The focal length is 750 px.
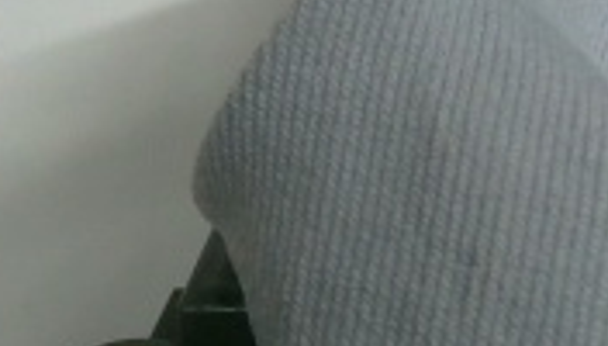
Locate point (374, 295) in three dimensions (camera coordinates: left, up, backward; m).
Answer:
(-0.007, -0.012, -0.070)

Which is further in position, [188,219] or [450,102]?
[188,219]

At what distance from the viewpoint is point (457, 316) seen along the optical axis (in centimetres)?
6.7

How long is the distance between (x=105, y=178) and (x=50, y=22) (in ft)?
0.177

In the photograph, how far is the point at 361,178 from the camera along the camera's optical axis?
0.073 meters

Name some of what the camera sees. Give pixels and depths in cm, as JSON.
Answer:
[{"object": "cloth", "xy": [481, 237], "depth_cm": 6.8}]

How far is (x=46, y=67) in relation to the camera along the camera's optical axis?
0.224 metres

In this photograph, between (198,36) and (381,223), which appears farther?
(198,36)

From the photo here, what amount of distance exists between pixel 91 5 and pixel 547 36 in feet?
0.615

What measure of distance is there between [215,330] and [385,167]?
2.7 centimetres

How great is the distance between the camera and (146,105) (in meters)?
0.225

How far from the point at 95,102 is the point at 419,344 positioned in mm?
173

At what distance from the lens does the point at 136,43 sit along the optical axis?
23.4cm

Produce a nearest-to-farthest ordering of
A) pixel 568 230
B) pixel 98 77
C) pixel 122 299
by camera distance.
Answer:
1. pixel 568 230
2. pixel 122 299
3. pixel 98 77

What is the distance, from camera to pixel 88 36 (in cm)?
23.2

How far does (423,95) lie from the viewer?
0.238 feet

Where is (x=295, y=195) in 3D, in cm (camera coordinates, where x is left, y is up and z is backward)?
(0.1, -0.2, -7.5)

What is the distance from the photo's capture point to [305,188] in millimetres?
75
